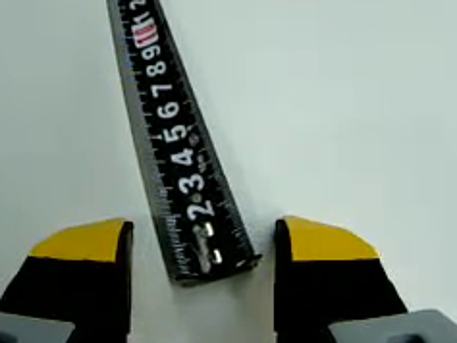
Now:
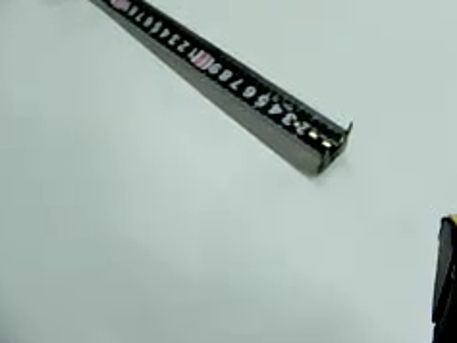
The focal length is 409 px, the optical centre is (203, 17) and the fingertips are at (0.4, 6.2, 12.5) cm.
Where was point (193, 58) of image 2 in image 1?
[136, 26]
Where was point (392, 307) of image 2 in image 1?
out of view
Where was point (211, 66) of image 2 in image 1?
[148, 46]
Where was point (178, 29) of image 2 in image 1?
out of view
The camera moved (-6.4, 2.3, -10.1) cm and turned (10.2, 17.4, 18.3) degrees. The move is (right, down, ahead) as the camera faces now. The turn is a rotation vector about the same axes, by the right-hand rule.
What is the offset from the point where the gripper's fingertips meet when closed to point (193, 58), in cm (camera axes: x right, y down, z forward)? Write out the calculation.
In image 1: (136, 26)
Lens distortion: small
Corrected for the turn = (136, 26) rotated by (-10.2, -17.4, -18.3) degrees = (15, 149)
Shift in x = 15 − 193 = -178 px
Pixels from centre = 15 − 203 = -188 px
Depth = (focal length × move right − pixels from centre × move ahead) ÷ shift = (409 × (-6.4) − (-188) × (-10.1)) ÷ (-178) = (-2617.6 − 1898.8) ÷ (-178) = -4516.4 ÷ (-178) = 25.4 cm
Right of the camera = (x − centre x) × depth ÷ focal length = (193 − 203) × 25.4 ÷ 409 = -0.6 cm
Down from the camera = (y − centre y) × depth ÷ focal length = (58 − 17) × 25.4 ÷ 409 = 2.5 cm
Offset = (right, down, depth) − fingertips = (-0.6, 2.5, 25.4) − (0.4, 6.2, 12.5) = (-1.0, -3.7, 12.9) cm
Is that point where the fingertips would close? no
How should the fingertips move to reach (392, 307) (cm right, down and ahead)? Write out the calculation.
In image 1: out of view, so can't triangulate
Depth by eye ≈ 13.2 cm
Right of the camera ≈ 8.3 cm
Down from the camera ≈ 12.7 cm
Offset = (right, down, depth) − fingertips = (8.3, 12.7, 13.2) − (0.4, 6.2, 12.5) = (7.9, 6.5, 0.7) cm
Is that point where the fingertips would close? no
